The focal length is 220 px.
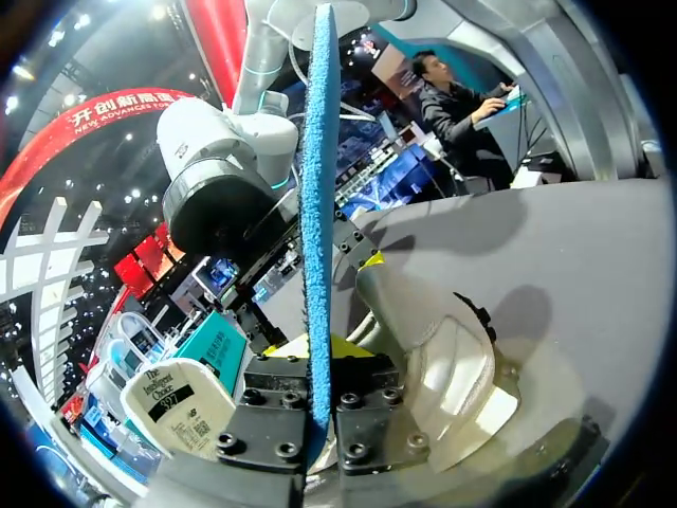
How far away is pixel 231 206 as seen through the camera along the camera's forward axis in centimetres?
13.5

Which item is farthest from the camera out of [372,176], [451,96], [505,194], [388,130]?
[372,176]

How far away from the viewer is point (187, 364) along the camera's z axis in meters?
0.097

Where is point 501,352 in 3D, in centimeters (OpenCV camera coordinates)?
(12.6, 7.4, 11.7)

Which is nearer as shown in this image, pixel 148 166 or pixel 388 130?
pixel 388 130

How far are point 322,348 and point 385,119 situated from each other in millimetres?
2343

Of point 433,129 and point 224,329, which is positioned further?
point 433,129

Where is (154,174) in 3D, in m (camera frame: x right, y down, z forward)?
(-4.456, -2.010, 4.109)

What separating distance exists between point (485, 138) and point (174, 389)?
4.386 feet

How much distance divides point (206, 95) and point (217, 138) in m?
5.269

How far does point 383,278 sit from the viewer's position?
9.9 centimetres

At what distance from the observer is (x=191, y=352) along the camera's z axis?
374mm

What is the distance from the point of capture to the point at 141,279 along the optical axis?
4623mm

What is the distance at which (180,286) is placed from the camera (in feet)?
17.160

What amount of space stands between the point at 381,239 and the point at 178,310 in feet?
21.197

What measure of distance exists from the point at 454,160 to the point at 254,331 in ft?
4.962

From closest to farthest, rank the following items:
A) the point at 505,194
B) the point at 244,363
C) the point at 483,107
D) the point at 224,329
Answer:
the point at 505,194 < the point at 244,363 < the point at 224,329 < the point at 483,107

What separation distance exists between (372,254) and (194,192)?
118 millimetres

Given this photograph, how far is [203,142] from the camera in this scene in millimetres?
170

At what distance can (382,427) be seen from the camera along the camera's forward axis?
0.052 meters

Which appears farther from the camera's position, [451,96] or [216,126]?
[451,96]

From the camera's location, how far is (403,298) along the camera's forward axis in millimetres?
90

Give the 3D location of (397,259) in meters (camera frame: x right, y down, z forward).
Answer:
(0.114, 0.011, 0.373)
